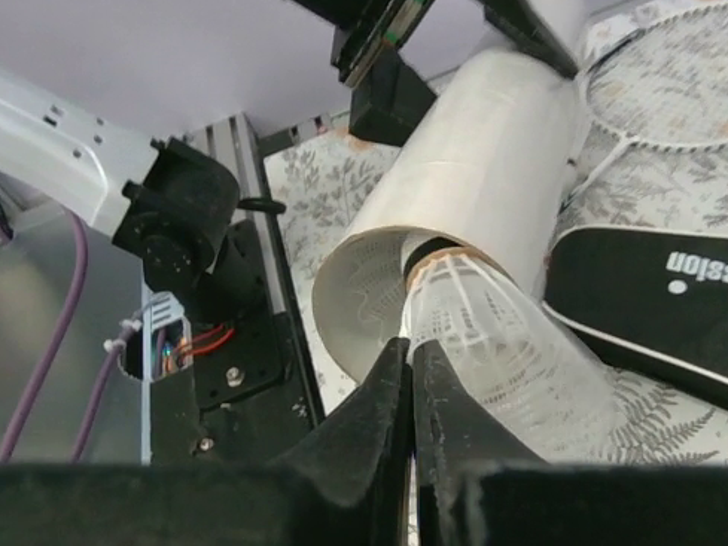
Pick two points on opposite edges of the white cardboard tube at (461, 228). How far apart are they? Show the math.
True size ≈ 5.9 cm
Opposite edges: (385, 175), (540, 284)
Apparent size = √((540 − 385)² + (284 − 175)²) = 189 px
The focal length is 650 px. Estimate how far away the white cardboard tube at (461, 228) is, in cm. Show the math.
Distance from the camera = focal length × true size / apparent size = 650 × 5.9 / 189 = 20.3 cm
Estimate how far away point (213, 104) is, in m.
0.75
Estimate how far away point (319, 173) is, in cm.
65.1
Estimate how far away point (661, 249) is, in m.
0.46
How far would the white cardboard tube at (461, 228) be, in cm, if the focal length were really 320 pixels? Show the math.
Distance from the camera = focal length × true size / apparent size = 320 × 5.9 / 189 = 10.0 cm
